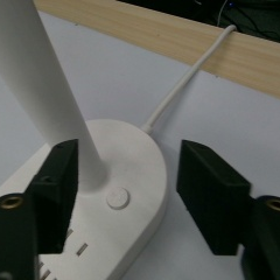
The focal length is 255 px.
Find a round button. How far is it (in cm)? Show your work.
Position in the image: (117, 197)
Edge pixels: (106, 198), (128, 198)
Apparent span = 128 - 106 = 22 px
Real span: about 1.4 cm
Distance = focal length * real span / apparent span = 255 * 1.4 / 22 = 16.2 cm
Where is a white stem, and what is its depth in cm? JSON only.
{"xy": [32, 82], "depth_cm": 9.3}
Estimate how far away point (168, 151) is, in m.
0.204
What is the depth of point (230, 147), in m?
0.194
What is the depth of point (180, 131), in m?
0.212
